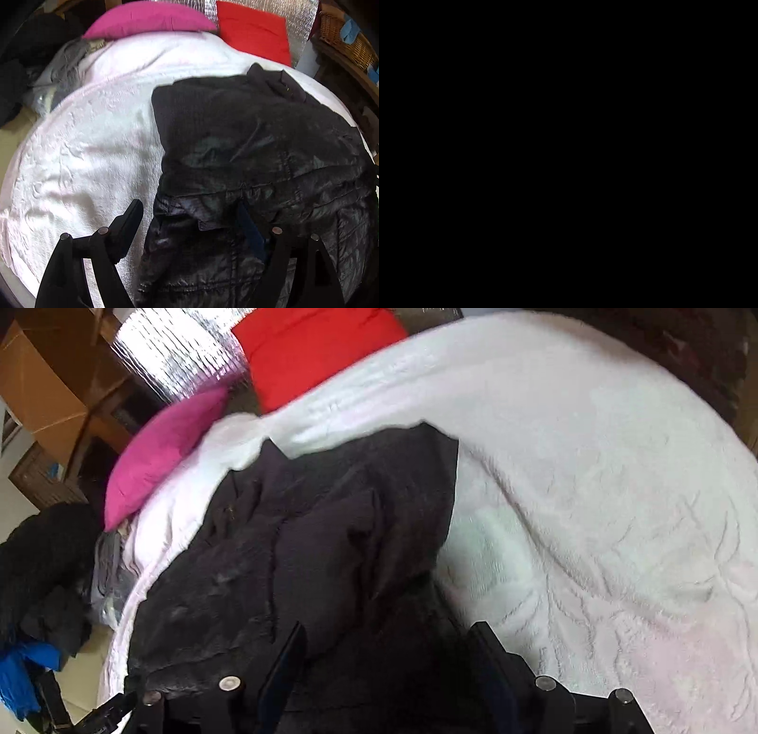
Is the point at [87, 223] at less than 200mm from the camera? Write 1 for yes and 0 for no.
1
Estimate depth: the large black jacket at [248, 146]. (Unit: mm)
~132mm.
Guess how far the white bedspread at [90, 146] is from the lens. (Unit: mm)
~193mm.
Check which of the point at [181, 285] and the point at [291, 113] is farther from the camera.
The point at [291, 113].
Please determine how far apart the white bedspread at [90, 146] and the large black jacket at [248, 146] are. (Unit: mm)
~224mm.
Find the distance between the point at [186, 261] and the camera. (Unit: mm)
~106mm.
